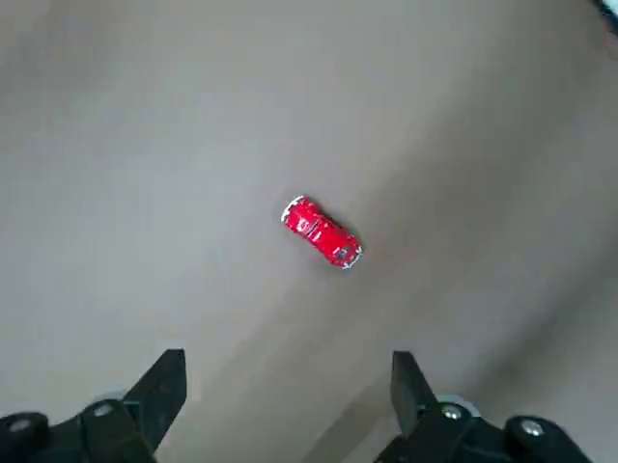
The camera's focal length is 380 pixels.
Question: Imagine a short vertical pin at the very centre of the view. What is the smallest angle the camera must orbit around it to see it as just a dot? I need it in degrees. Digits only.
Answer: 9

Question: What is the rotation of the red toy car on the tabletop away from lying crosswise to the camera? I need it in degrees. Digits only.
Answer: 38

